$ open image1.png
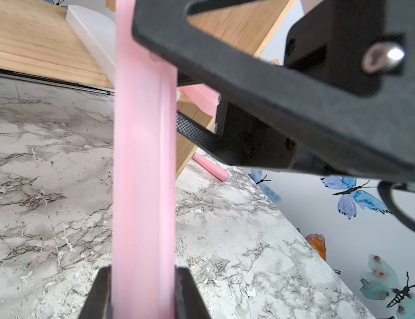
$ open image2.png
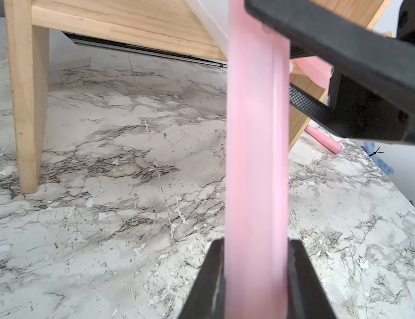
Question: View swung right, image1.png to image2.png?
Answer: No.

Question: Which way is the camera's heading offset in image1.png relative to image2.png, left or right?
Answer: Right.

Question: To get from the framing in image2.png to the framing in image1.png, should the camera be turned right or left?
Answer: Right.

